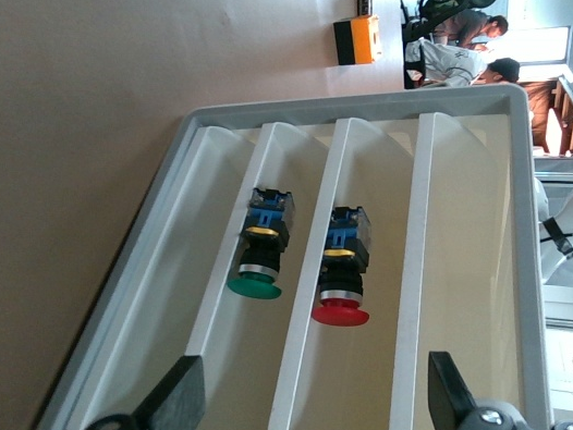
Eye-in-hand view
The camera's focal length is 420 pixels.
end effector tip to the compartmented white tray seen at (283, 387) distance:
8.4 cm.
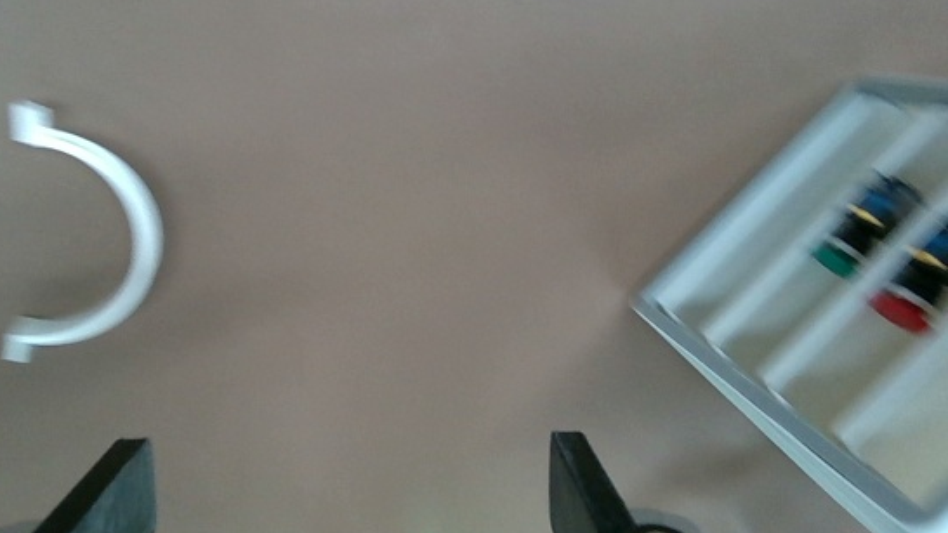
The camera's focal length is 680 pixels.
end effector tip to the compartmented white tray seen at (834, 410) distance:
40.0 cm.
